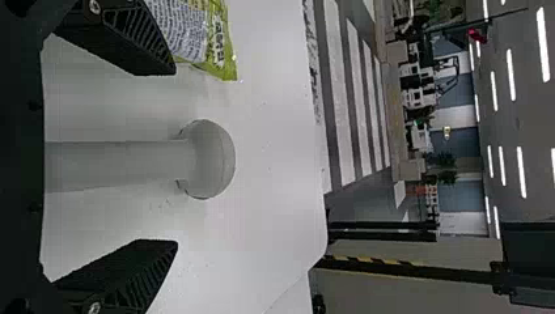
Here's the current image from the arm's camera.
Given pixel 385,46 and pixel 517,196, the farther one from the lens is pixel 517,196.
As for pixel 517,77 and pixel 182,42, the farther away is pixel 517,77.
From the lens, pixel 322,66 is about ten feet away.
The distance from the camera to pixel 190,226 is one foot.
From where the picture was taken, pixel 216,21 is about one foot away.
